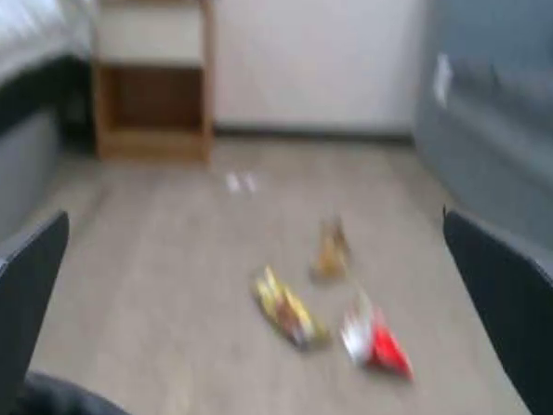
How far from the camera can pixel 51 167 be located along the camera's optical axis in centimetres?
140.0

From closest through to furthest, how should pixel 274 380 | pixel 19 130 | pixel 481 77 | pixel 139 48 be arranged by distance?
pixel 274 380
pixel 19 130
pixel 481 77
pixel 139 48

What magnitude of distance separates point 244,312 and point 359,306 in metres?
0.223

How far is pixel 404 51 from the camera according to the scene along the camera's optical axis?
1911mm

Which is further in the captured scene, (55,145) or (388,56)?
(388,56)

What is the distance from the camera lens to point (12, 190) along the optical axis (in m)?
1.092

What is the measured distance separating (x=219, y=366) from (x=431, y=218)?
0.841 m

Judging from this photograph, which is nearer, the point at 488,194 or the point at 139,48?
the point at 488,194

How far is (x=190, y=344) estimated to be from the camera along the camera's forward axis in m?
0.828

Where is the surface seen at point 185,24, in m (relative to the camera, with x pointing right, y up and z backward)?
(-0.306, 0.457, -1.506)

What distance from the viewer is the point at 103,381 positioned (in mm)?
728

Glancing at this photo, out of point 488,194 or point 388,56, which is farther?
point 388,56

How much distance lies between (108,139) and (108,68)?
192 millimetres

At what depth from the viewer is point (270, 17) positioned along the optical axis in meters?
1.848

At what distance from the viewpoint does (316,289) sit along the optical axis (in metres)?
1.028

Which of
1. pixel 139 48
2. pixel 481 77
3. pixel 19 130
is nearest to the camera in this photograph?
pixel 19 130

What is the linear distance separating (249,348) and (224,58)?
1237mm

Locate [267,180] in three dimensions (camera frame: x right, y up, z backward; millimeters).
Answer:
(-36, 67, -1571)

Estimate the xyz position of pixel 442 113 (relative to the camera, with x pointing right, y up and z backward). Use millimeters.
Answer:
(534, 230, -1577)

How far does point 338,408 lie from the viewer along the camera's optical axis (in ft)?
2.425

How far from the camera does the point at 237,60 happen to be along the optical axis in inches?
74.08

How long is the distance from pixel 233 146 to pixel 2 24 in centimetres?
100.7

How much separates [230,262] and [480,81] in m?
0.787
